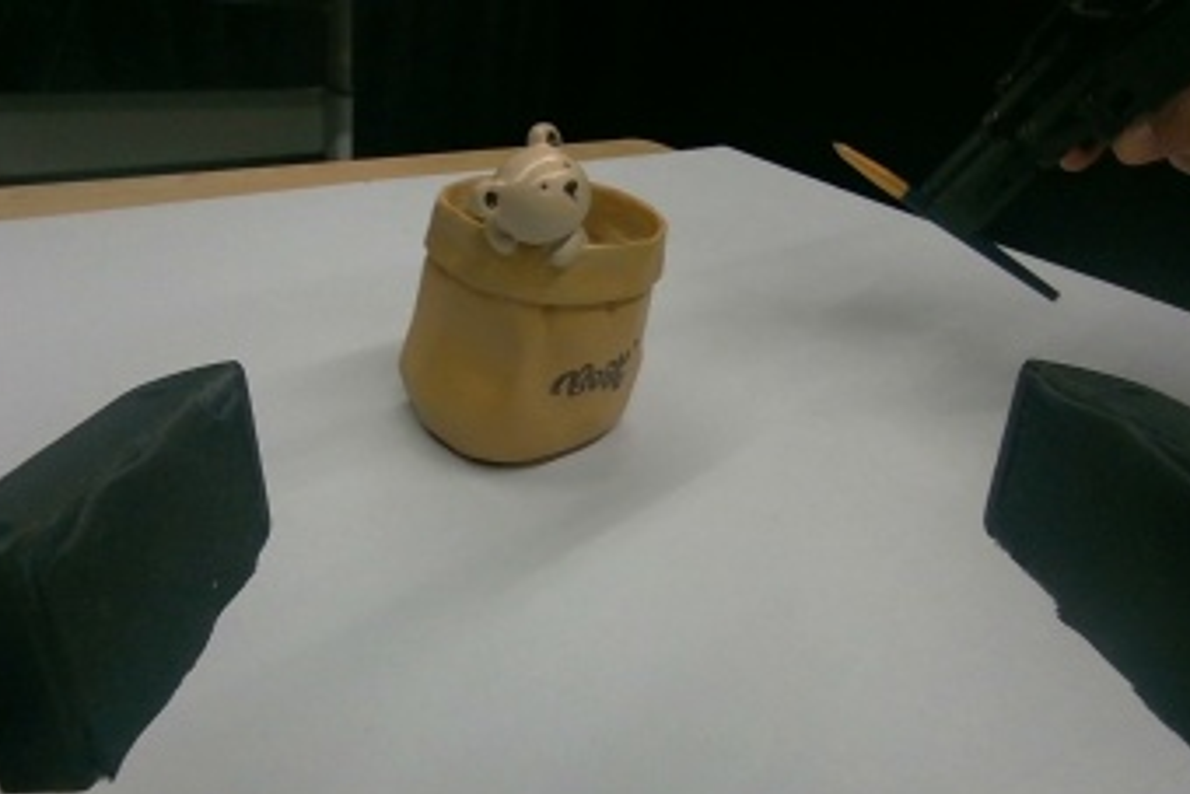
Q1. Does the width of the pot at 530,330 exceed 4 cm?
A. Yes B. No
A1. A

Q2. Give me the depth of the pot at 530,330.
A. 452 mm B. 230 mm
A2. B

